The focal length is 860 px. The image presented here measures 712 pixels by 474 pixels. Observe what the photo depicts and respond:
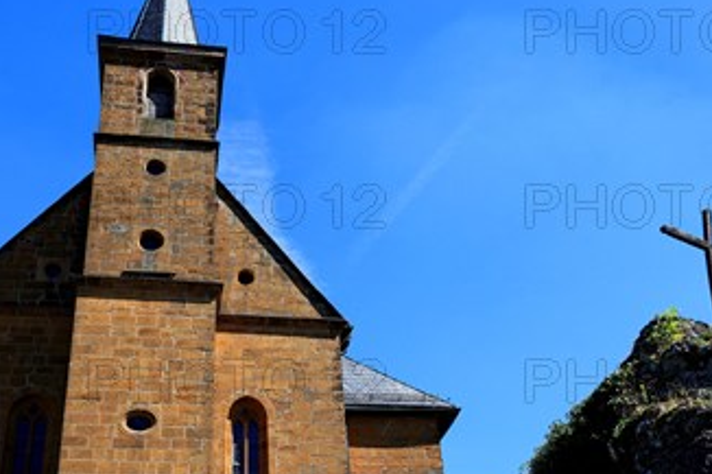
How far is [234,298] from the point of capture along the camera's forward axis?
2146 cm

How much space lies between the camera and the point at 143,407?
1821 centimetres

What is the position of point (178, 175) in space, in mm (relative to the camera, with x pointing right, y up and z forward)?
(-4532, 1551, 21726)

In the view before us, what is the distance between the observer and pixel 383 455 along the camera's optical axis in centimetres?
2364

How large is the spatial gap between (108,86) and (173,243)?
507 centimetres

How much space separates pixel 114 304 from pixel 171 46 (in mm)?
7947

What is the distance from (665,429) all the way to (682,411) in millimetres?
376

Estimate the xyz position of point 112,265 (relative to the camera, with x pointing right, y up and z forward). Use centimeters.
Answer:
(-573, -66, 1996)

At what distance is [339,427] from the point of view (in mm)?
20078

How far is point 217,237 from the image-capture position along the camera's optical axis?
22.3m

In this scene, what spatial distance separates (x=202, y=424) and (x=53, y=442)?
3.56 metres

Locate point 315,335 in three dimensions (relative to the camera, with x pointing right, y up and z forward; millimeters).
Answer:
(-1020, -2440, 21329)

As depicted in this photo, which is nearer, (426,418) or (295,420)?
(295,420)

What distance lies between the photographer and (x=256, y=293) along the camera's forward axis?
21.7 metres

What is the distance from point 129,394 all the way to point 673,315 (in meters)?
11.0

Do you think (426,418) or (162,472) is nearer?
(162,472)

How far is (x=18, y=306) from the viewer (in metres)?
20.0

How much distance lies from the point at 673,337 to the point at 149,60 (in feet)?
49.8

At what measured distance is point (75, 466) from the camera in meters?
17.3

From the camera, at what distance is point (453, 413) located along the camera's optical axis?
24317mm
